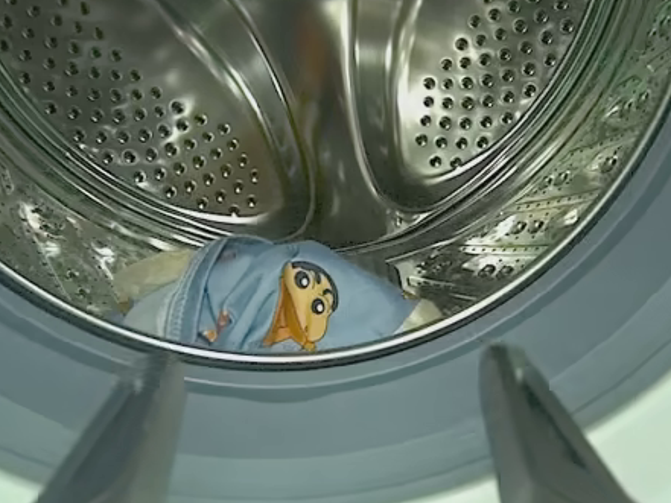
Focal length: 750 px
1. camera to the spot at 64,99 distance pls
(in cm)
51.1 cm
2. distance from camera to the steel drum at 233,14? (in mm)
493 mm
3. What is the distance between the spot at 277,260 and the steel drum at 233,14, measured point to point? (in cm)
21.1 cm
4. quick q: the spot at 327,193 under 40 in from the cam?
Yes
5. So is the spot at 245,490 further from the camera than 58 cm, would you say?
No
